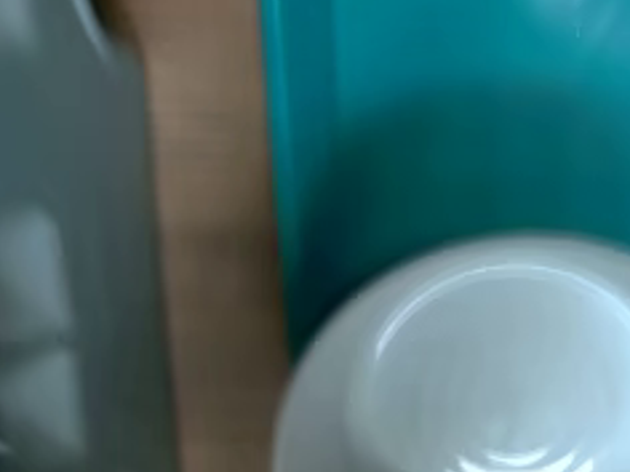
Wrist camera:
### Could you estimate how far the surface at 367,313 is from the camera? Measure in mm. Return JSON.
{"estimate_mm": 204}

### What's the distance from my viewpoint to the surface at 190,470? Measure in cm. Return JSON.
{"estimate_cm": 27.0}

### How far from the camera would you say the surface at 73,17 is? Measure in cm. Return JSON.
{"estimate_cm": 21.2}

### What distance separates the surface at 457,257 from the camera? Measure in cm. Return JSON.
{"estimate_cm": 19.8}

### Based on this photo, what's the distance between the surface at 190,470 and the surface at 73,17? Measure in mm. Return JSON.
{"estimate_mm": 138}

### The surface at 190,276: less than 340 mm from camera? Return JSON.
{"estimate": true}

